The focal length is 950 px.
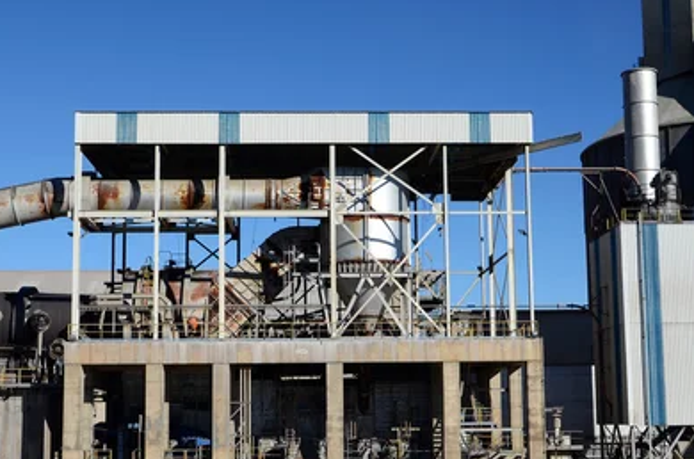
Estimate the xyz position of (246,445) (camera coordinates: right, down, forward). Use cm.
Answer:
(-365, 784, 3419)

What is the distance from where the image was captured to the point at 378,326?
35054 mm

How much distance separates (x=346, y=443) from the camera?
123 feet

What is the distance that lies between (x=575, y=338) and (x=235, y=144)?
25.3 metres

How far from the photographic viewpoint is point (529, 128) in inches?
1381

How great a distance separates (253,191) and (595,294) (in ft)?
47.8

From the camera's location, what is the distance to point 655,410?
34716 mm

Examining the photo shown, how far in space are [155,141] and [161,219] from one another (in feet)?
11.2

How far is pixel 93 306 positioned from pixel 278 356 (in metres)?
7.12

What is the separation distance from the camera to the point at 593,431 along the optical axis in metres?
48.7

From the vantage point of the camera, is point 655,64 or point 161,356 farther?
point 655,64

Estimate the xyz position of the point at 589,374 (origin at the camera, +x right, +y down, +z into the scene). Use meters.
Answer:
(13.12, 7.83, 51.15)

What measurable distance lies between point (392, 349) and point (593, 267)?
35.2 feet

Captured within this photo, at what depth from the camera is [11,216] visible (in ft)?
118

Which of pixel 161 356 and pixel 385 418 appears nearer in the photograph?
pixel 161 356

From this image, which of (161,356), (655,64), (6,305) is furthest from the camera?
(655,64)

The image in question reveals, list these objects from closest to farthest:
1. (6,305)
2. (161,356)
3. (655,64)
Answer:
(161,356) → (6,305) → (655,64)

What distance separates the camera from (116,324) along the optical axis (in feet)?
113

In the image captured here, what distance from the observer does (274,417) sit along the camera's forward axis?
38861mm

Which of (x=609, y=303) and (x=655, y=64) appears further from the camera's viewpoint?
(x=655, y=64)

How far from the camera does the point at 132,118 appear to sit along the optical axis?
3438 centimetres

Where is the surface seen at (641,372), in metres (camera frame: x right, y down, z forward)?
(10.88, 5.29, 35.00)

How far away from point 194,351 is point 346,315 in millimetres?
5649
